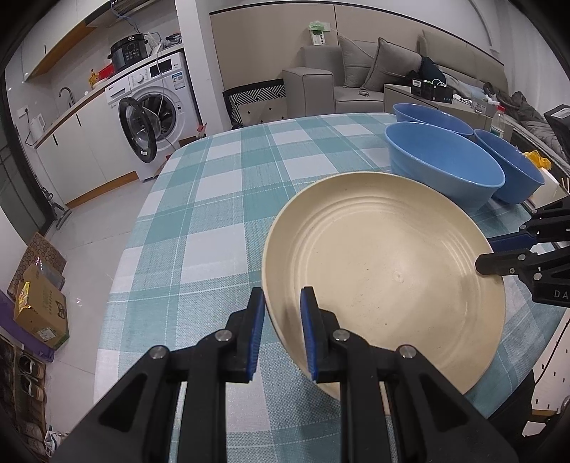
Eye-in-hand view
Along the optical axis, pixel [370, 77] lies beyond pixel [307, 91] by 19.1 cm.
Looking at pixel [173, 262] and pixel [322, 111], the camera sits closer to pixel [173, 262].
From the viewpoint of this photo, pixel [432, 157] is 25.8 cm away.
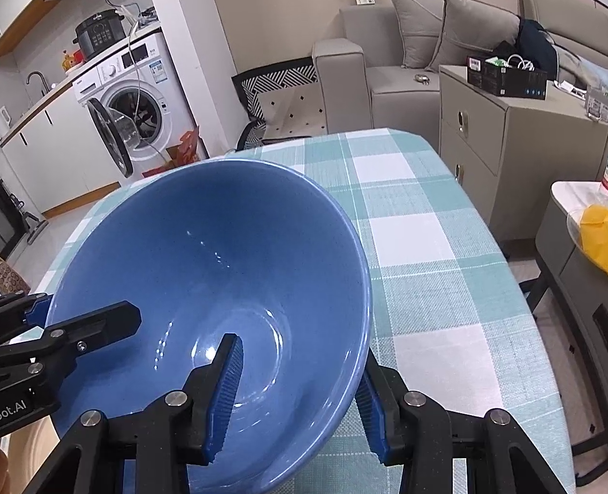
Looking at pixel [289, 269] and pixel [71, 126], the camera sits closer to pixel [289, 269].
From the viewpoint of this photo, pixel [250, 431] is 12.2 cm away.
